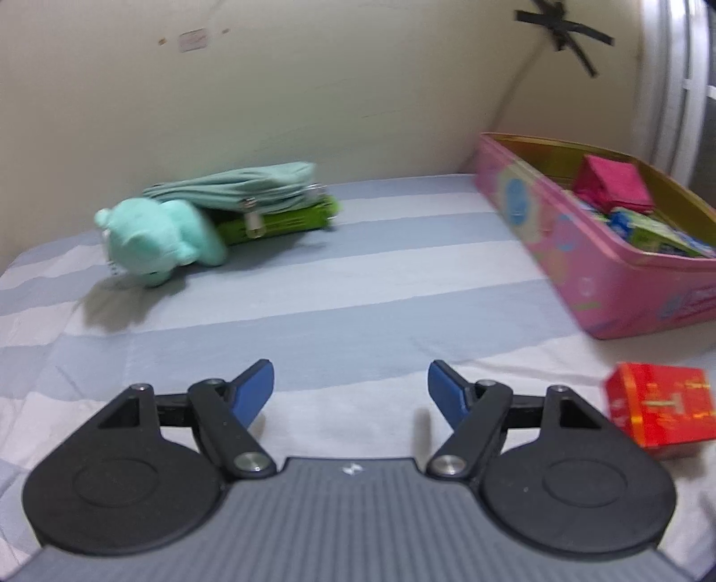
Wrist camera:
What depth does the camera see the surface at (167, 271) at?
around 24.7 cm
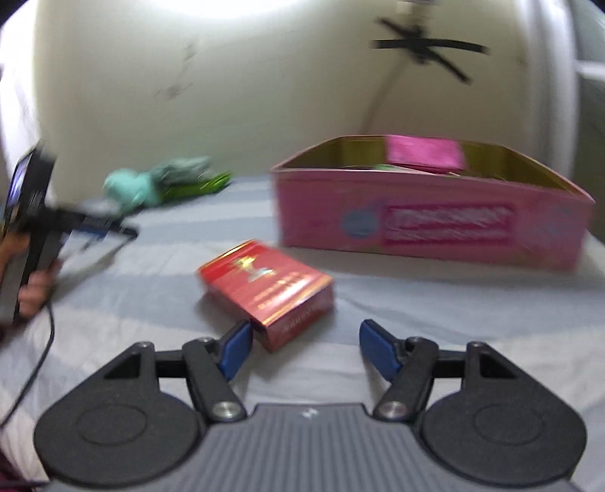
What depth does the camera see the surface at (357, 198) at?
around 21.1 cm
